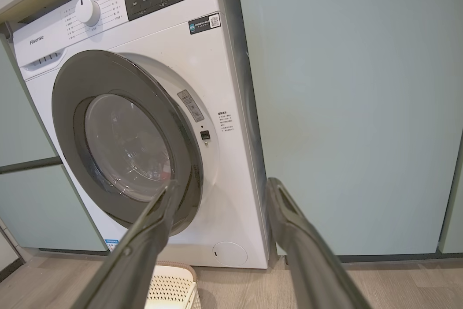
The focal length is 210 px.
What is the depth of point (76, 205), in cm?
75.9
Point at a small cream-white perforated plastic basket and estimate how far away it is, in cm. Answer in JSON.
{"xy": [172, 289], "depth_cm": 62.9}
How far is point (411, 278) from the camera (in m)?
0.58
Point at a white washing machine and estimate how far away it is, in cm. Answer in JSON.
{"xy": [168, 36], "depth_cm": 47.2}
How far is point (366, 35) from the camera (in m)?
0.40
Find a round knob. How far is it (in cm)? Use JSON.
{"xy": [86, 6], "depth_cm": 48.5}
